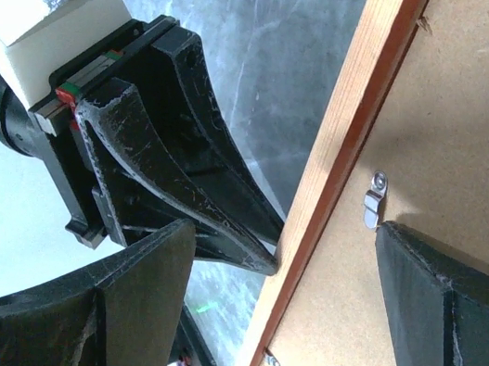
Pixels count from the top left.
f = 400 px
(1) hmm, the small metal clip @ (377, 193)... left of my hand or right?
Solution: right
